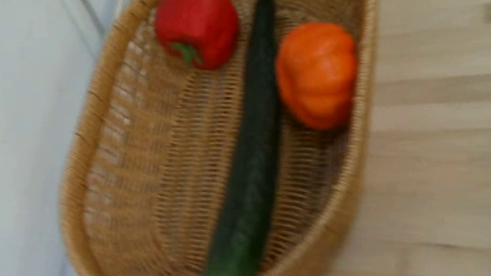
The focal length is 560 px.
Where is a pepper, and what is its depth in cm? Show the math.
Pixel: (197, 18)
Edge pixels: (161, 1), (235, 44)
Apparent span = √((235 − 161)² + (44 − 1)²) = 86 px
Physical span ≈ 7.8 cm
Depth = focal length × physical span ÷ apparent span = 560 × 7.8 ÷ 86 = 50.8 cm
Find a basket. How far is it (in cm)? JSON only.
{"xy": [154, 142], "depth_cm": 54.6}
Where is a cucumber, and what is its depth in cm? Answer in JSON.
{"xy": [240, 235], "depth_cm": 36.7}
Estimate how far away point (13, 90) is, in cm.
59.3
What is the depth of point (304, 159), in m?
0.48
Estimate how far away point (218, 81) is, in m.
0.55
